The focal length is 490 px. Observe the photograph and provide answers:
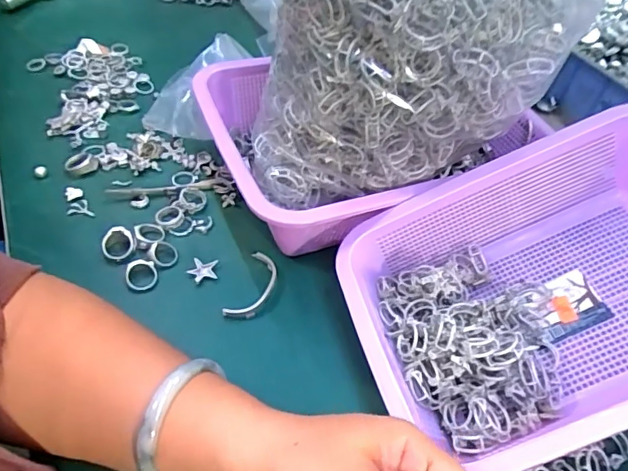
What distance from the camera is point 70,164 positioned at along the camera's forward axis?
1.522ft

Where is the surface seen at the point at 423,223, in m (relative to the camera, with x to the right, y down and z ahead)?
(0.085, -0.010, 0.376)

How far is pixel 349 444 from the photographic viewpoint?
0.724ft

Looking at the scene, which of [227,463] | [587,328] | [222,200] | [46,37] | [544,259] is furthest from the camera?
[46,37]

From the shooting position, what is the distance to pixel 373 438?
0.744 feet

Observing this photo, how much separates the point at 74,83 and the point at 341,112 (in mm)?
358

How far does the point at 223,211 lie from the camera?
458mm

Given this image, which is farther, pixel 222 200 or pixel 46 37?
pixel 46 37

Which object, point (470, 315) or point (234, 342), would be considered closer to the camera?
point (470, 315)

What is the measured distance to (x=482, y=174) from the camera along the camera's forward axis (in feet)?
1.189

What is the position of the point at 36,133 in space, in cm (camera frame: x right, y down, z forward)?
(-26.9, -9.9, 49.4)

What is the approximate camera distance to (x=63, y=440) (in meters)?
0.275

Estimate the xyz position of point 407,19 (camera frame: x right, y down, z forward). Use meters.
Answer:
(0.055, -0.126, 0.286)

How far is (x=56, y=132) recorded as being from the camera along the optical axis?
0.497 m

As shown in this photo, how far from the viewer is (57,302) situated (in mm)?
293

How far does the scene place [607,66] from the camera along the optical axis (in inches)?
26.03

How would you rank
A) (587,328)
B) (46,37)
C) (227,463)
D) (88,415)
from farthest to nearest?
(46,37) → (587,328) → (88,415) → (227,463)

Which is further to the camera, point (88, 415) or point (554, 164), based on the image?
point (554, 164)

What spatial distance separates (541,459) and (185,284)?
277mm

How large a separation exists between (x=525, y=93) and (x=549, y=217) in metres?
0.105

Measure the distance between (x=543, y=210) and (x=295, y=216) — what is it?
20.3 centimetres

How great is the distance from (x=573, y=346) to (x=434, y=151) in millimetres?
175

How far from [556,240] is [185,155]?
34.9 cm
